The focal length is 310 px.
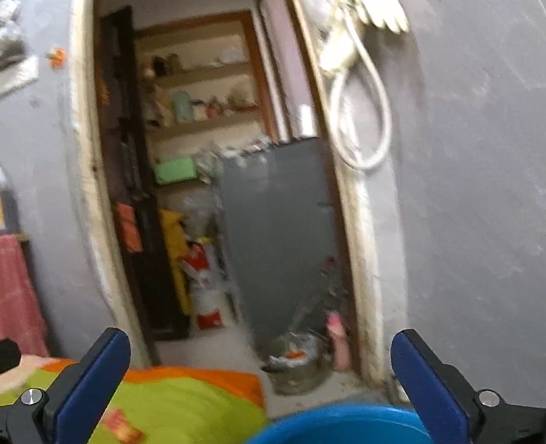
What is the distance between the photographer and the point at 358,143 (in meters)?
0.829

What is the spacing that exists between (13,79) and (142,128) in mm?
904

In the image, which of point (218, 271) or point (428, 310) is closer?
point (428, 310)

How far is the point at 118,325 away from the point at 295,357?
1.940 feet

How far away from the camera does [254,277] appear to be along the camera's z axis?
1167 millimetres

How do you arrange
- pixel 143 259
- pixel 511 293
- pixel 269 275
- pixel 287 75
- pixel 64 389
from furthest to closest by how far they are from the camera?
pixel 287 75 > pixel 143 259 > pixel 269 275 > pixel 511 293 > pixel 64 389

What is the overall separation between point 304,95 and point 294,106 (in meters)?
0.230

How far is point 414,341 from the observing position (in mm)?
96

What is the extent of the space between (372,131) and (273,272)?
63.5 centimetres

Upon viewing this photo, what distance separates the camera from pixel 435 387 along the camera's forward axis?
0.074 metres

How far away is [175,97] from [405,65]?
1698mm

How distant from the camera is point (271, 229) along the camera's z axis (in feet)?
3.865

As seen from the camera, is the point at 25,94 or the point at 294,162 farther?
the point at 294,162

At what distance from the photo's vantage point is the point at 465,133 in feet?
1.703

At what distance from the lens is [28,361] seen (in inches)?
14.61

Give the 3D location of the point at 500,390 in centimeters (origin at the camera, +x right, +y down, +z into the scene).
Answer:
(50.1, 34.9, 46.4)

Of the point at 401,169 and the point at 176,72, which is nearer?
the point at 401,169

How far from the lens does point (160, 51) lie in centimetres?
194.2

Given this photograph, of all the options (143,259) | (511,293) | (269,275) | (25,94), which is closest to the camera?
(511,293)

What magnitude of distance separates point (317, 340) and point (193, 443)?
867 mm

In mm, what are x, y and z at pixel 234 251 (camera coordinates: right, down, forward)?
(-142, 110, 1147)

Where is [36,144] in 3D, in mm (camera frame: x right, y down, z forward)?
(-656, -231, 669)

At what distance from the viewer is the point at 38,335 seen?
59.7 centimetres
